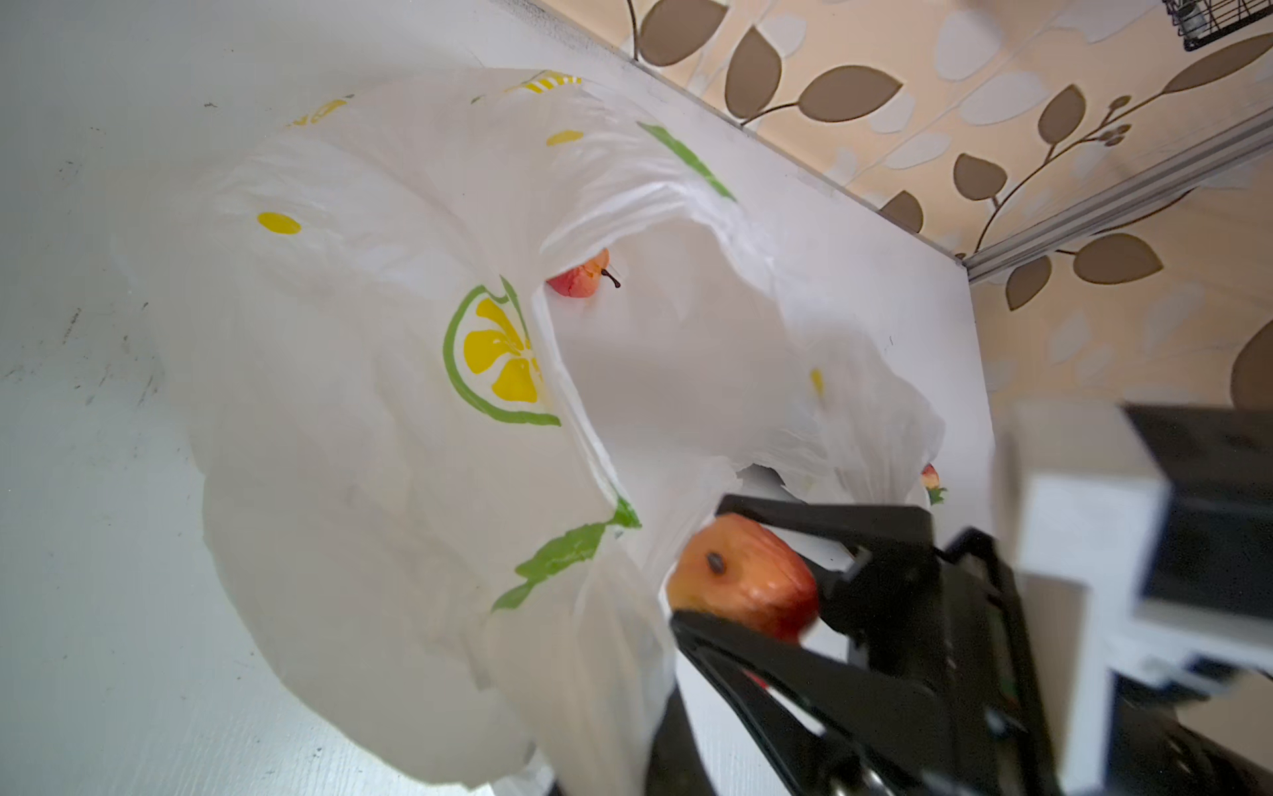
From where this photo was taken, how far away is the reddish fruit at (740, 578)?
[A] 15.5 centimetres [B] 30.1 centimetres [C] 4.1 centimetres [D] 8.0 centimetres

[A]

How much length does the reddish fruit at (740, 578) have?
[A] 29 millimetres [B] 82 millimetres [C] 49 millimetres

[C]

